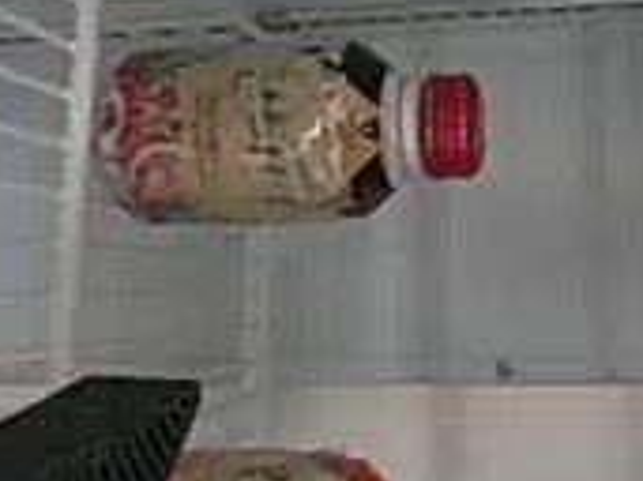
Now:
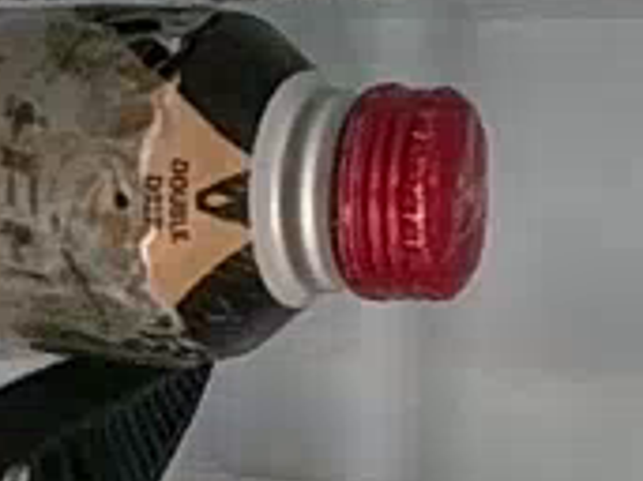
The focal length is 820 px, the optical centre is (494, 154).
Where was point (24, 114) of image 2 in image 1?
[272, 94]
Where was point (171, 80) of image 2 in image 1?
[341, 75]
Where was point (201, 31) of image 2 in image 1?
[344, 51]
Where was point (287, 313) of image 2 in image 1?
[389, 191]
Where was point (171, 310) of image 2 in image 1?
[346, 183]
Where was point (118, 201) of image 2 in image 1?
[323, 131]
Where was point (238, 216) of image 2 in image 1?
[377, 137]
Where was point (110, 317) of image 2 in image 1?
[315, 189]
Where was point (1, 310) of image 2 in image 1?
[257, 190]
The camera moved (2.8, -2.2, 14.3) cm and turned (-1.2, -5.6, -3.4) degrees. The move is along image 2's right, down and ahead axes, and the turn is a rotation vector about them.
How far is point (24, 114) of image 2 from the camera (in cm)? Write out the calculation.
Match in image 1: (272, 94)
Lens distortion: small
Corrected for the turn = (272, 94) rotated by (1.2, 5.6, 3.4) degrees = (360, 68)
Disparity in x = 360 − 24 = 336 px
Pixels from centre = 360 − 494 = -134 px
Depth = (focal length × move right − pixels from centre × move ahead) / disparity = (820 × 2.8 − (-134) × 14.3) / 336 = (2296 − (-1916.2)) / 336 = 4212.2 / 336 = 12.5 cm
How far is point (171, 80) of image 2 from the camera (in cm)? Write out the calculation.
Match in image 1: (341, 75)
Lens distortion: small
Corrected for the turn = (341, 75) rotated by (1.2, 5.6, 3.4) degrees = (428, 52)
Disparity in x = 428 − 171 = 257 px
Pixels from centre = 428 − 494 = -66 px
Depth = (focal length × move right − pixels from centre × move ahead) / disparity = (820 × 2.8 − (-66) × 14.3) / 257 = (2296 − (-943.8)) / 257 = 3239.8 / 257 = 12.6 cm
